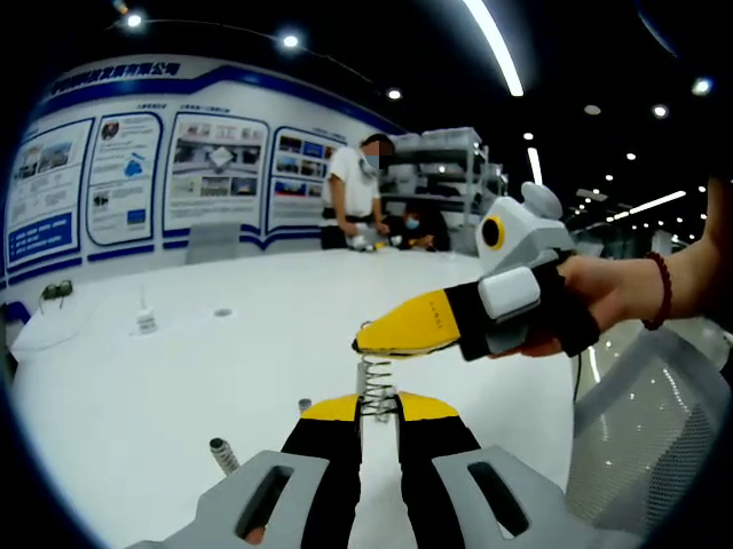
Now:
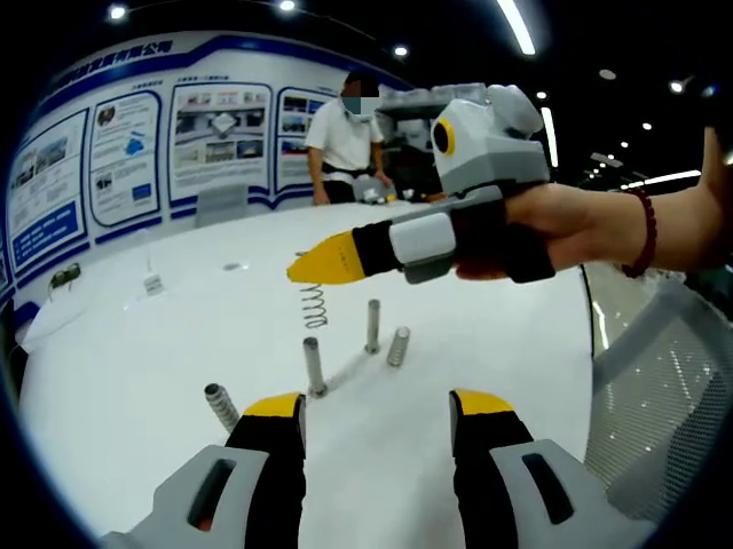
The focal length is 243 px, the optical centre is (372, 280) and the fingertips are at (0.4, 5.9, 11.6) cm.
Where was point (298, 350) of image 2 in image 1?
[294, 410]
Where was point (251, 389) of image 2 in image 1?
[249, 442]
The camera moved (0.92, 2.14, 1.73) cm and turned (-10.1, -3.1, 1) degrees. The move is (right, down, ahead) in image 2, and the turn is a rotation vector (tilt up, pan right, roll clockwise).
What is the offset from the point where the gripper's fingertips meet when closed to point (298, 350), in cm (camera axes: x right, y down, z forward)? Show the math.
In image 1: (294, 410)
Lens distortion: too large to triangulate
Depth ≈ 24.2 cm
Right of the camera ≈ -7.9 cm
Down from the camera ≈ 7.4 cm
From the fingertips = (right, down, depth) - fingertips = (-7.9, 7.4, 24.2) - (0.4, 5.9, 11.6) = (-8.3, 1.5, 12.6) cm
Is that point where the fingertips would close? no
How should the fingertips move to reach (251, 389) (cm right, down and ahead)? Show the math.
In image 1: (249, 442)
Lens distortion: too large to triangulate
Depth ≈ 18.6 cm
Right of the camera ≈ -11.1 cm
Down from the camera ≈ 10.0 cm
From the fingertips = (right, down, depth) - fingertips = (-11.1, 10.0, 18.6) - (0.4, 5.9, 11.6) = (-11.5, 4.1, 7.0) cm
Is that point where the fingertips would close? no
